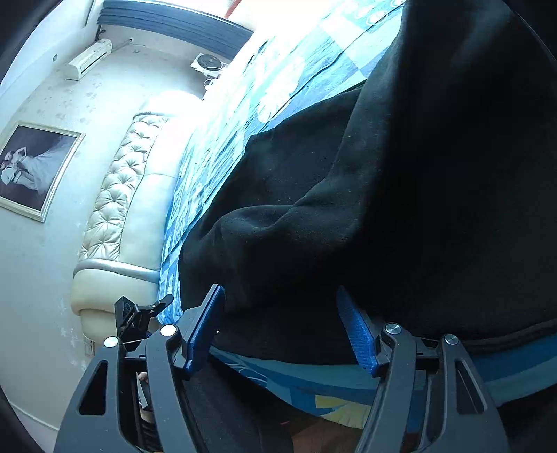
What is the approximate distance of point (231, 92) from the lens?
26.53 inches

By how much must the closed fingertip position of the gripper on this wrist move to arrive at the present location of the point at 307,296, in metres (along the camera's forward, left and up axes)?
(0.010, -0.017, -0.006)

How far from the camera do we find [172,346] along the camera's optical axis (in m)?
0.07

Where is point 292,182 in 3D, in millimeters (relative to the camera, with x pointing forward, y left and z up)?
(181, -10, 44)

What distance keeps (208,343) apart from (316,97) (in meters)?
0.24

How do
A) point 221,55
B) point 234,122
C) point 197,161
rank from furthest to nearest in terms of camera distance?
point 221,55, point 197,161, point 234,122

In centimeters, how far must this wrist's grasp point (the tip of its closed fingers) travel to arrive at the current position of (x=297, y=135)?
14.0

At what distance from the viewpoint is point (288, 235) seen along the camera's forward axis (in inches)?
4.72

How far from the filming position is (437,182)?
0.09 m

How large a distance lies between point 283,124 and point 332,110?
0.216 ft

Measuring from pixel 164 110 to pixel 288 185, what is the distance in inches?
70.65

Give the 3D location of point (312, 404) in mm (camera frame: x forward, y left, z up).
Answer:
(213, -42, -224)

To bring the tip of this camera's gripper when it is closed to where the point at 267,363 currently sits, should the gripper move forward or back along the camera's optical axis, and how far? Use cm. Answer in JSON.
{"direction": "forward", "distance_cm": 3.9}

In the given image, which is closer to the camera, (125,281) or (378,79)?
(378,79)

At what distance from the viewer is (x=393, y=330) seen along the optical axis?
0.225 ft

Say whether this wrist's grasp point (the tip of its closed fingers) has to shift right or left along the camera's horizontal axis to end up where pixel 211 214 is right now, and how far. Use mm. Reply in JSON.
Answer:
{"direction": "left", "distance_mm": 101}

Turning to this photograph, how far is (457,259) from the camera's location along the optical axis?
0.239ft

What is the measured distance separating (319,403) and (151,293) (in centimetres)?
104.0

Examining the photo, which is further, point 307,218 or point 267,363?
point 267,363

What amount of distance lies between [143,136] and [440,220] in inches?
69.57

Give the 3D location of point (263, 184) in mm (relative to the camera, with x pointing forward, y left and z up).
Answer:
(218, 19, 51)

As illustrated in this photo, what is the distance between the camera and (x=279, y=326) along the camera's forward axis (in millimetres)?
155

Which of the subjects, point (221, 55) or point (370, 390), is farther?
point (221, 55)

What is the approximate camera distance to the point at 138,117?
1.29 metres

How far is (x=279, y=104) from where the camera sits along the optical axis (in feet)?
0.90

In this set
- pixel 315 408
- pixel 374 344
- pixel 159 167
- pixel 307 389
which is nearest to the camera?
pixel 374 344

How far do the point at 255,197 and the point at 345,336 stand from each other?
6.52 inches
